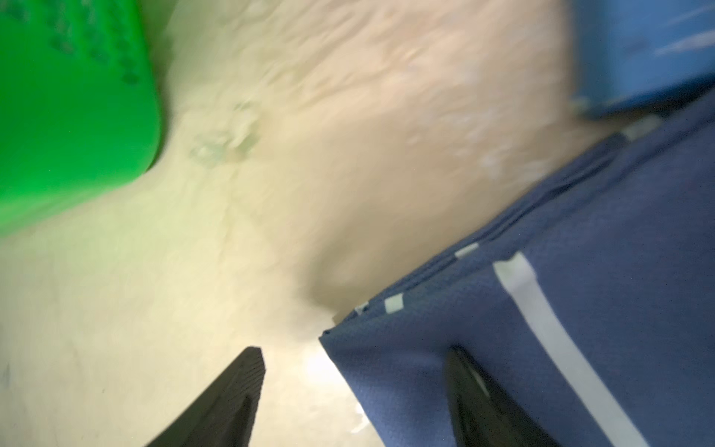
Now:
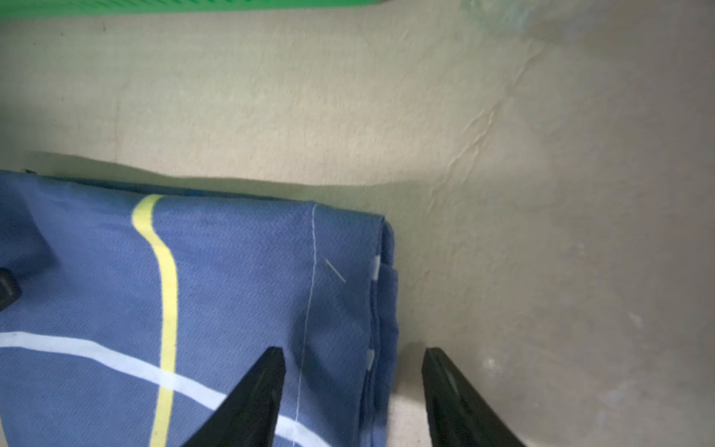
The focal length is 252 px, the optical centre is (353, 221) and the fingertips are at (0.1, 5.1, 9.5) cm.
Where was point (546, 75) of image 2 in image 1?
[244, 182]
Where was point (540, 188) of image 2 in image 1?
[268, 253]
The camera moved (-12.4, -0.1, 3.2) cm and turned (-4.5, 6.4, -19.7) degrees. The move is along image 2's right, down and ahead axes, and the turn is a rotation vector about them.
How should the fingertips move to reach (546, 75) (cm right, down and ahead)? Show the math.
Same point in image 1: (244, 182)
Lens distortion: small
Corrected for the turn = (244, 182) rotated by (4.5, -6.4, 19.7) degrees = (232, 117)
Shift in x = 232 − 546 = -314 px
Pixels from centre = 232 − 353 = -121 px
Depth = (focal length × move right − pixels from centre × move ahead) ÷ shift = (252 × (-12.4) − (-121) × 3.2) ÷ (-314) = (-3124.8 − (-387.2)) ÷ (-314) = -2737.6 ÷ (-314) = 8.7 cm
Right of the camera ≈ 6.7 cm
Down from the camera ≈ -4.7 cm
From the fingertips = (right, down, depth) − fingertips = (6.7, -4.7, 8.7) − (0.1, 5.1, 9.5) = (6.6, -9.8, -0.8) cm
Between the fingers? no
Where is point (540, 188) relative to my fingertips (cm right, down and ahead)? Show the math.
Same point in image 1: (268, 253)
Lens distortion: small
Corrected for the turn = (268, 253) rotated by (4.5, -6.4, 19.7) degrees = (233, 198)
Shift in x = 233 − 540 = -307 px
Pixels from centre = 233 − 353 = -120 px
Depth = (focal length × move right − pixels from centre × move ahead) ÷ shift = (252 × (-12.4) − (-120) × 3.2) ÷ (-307) = (-3124.8 − (-384)) ÷ (-307) = -2740.8 ÷ (-307) = 8.9 cm
Right of the camera = (x − centre x) × depth ÷ focal length = (540 − 353) × 8.9 ÷ 252 = 6.6 cm
Down from the camera = (y − centre y) × depth ÷ focal length = (188 − 221) × 8.9 ÷ 252 = -1.2 cm
From the fingertips = (right, down, depth) − fingertips = (6.6, -1.2, 8.9) − (0.1, 5.1, 9.5) = (6.5, -6.3, -0.6) cm
Between the fingers? no
